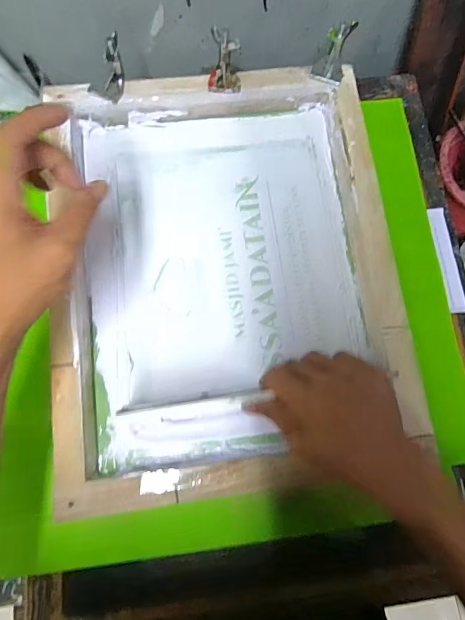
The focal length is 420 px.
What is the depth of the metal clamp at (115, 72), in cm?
46.1
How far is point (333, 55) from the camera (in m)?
0.469
